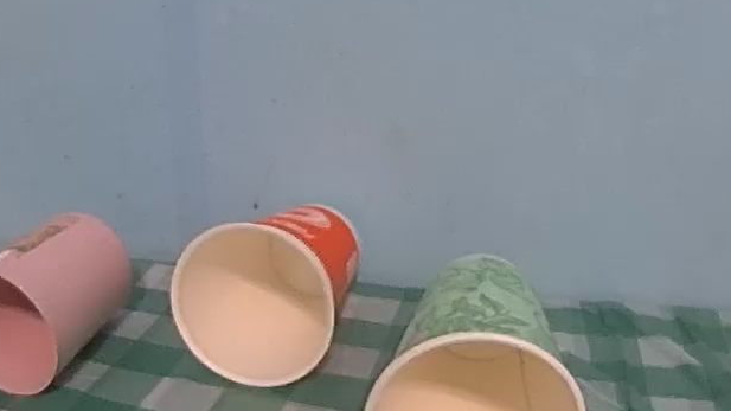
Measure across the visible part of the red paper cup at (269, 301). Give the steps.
Physical size ≈ 8.5 cm
Opposite edges: (251, 222), (289, 384)
Size in pixels = √((289 − 251)² + (384 − 222)²) = 166 px
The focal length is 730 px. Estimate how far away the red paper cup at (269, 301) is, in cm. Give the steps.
Distance from the camera = focal length × physical size / size in pixels = 730 × 8.5 / 166 = 37.4 cm
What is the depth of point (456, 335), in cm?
26.1
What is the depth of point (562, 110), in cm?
41.8
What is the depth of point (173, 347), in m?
0.404
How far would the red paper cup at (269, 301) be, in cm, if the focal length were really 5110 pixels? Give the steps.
Distance from the camera = focal length × physical size / size in pixels = 5110 × 8.5 / 166 = 261.7 cm
